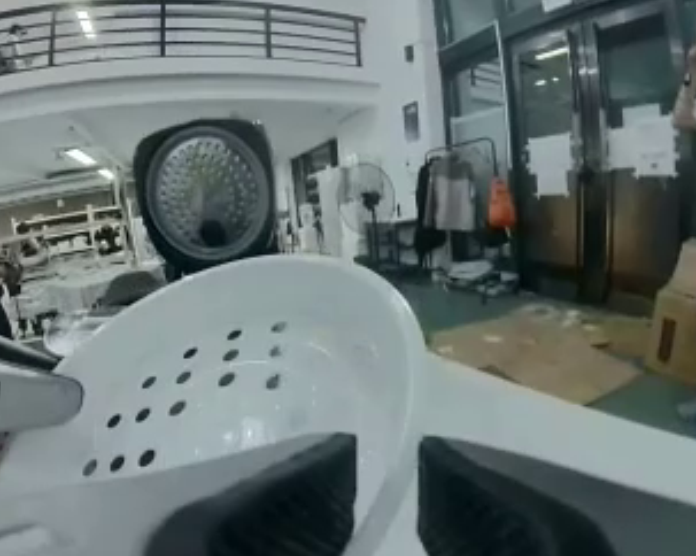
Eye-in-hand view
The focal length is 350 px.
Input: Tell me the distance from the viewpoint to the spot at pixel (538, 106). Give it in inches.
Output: about 103.8 inches
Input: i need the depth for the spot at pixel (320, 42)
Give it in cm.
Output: about 406.5 centimetres
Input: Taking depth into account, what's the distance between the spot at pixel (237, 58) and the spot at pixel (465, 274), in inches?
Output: about 134.8 inches
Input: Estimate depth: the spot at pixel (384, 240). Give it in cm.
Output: about 433.6 centimetres
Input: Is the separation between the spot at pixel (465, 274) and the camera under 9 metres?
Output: yes
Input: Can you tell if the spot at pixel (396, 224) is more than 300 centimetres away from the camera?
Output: yes
